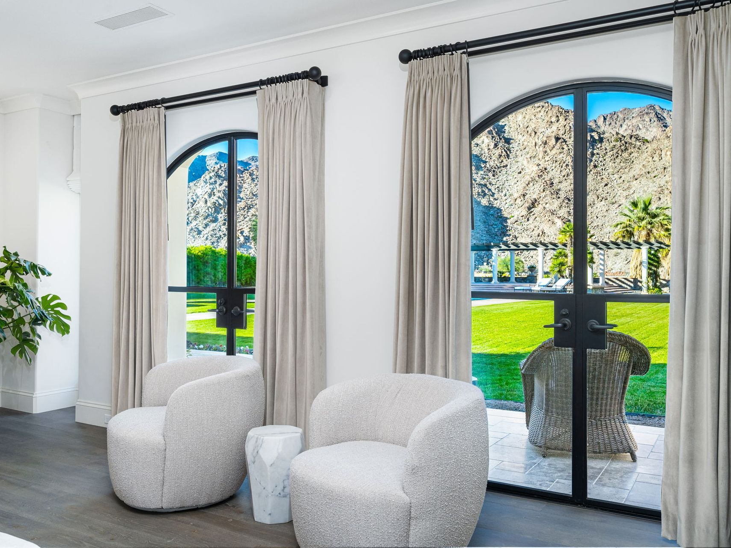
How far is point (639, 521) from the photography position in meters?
2.98

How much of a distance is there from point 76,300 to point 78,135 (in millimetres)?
1587

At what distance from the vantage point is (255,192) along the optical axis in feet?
14.2

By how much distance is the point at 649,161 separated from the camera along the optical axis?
3.10m

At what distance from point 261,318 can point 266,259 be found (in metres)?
0.39

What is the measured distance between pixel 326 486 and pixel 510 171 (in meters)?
2.03

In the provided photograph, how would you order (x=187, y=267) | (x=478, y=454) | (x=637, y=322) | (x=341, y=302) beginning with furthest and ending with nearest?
1. (x=187, y=267)
2. (x=341, y=302)
3. (x=637, y=322)
4. (x=478, y=454)

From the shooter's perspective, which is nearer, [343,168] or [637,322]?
[637,322]

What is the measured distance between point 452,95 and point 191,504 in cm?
260

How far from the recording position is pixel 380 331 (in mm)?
3660

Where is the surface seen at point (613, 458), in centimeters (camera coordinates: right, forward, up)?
(130, 317, -97)

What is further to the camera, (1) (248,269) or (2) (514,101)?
(1) (248,269)

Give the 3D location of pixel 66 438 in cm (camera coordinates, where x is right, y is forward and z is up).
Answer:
(-225, 443, -124)

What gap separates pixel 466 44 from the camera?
3316 mm

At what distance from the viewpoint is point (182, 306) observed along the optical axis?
15.5ft

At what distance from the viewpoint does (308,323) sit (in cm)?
370

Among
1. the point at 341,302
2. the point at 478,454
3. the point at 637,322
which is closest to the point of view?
the point at 478,454

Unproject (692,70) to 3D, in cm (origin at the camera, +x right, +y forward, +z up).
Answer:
(149, 277, 93)

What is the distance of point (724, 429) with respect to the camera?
262 cm

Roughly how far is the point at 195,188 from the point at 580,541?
11.6ft

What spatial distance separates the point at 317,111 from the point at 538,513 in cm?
268

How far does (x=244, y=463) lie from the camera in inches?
129
